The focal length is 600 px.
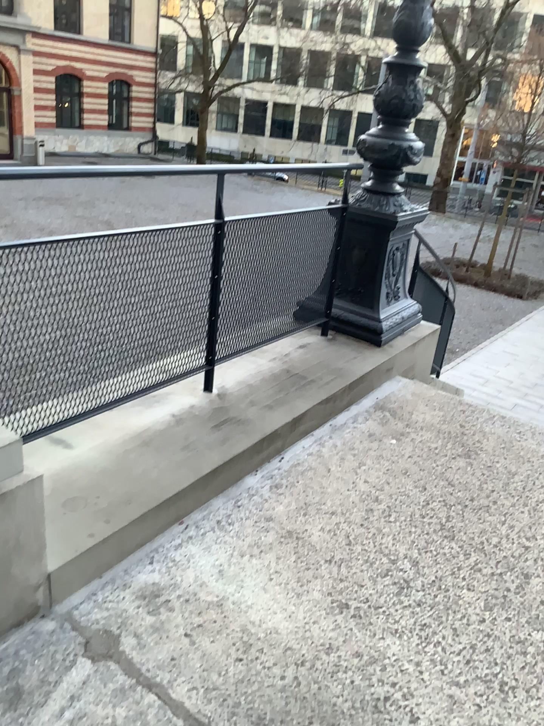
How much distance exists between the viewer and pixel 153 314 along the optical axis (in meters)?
2.39

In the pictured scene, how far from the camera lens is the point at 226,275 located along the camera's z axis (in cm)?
271

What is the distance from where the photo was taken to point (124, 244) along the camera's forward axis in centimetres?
217

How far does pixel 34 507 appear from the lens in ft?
5.16

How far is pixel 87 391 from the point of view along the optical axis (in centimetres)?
222

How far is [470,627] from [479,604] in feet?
0.38

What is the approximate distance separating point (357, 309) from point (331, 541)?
1748 mm

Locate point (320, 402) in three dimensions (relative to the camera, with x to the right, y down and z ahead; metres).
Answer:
(0.24, 0.23, 2.93)

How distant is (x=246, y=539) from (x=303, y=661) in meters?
0.52

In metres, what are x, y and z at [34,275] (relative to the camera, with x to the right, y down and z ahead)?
(-0.74, -0.25, 1.87)

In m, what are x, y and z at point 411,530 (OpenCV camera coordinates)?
(0.53, 0.66, 2.28)

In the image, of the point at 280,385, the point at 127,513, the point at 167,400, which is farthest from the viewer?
the point at 280,385

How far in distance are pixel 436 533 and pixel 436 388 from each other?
4.76 feet

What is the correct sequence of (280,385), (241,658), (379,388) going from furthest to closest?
(379,388) > (280,385) > (241,658)

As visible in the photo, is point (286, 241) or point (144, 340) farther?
point (286, 241)

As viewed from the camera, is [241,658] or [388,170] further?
[388,170]

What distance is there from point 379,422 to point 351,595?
4.12 feet

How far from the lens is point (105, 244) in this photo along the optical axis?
2088 millimetres

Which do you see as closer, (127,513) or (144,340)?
(127,513)

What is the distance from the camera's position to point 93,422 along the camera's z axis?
7.90ft

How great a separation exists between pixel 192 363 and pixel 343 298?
127cm

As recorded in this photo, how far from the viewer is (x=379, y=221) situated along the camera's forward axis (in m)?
3.57

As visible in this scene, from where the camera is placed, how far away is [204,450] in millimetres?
2375
